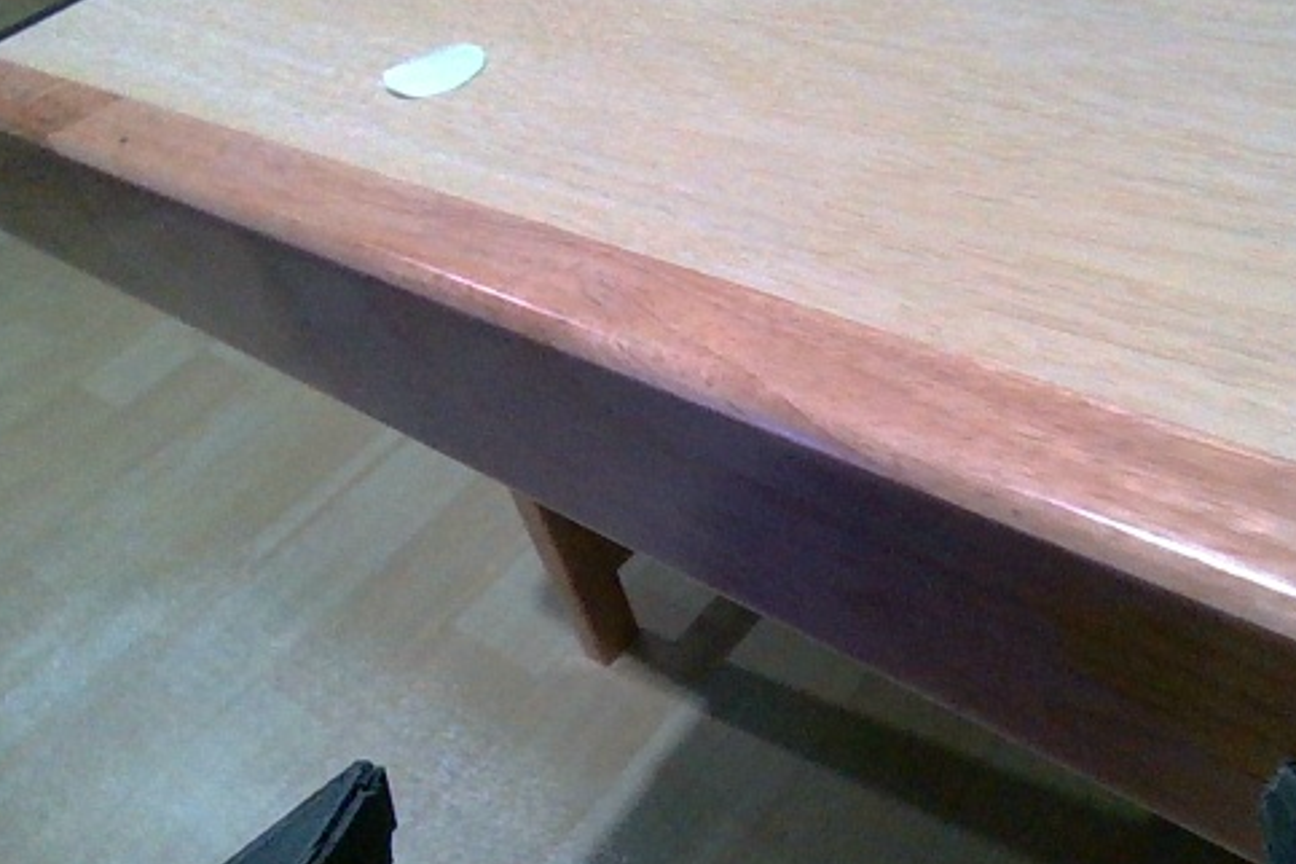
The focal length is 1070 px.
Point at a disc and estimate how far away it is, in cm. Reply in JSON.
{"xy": [430, 71], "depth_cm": 25.4}
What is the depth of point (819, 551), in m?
0.14
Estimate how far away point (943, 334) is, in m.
0.16
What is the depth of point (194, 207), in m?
0.20
